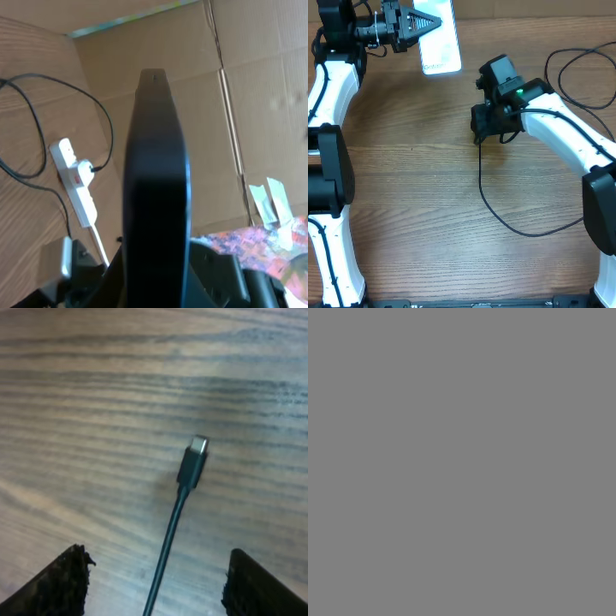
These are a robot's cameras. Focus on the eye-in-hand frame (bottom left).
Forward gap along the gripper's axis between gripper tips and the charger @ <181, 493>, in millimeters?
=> around 63 mm
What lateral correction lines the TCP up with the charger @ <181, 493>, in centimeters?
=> 1.1 cm to the right
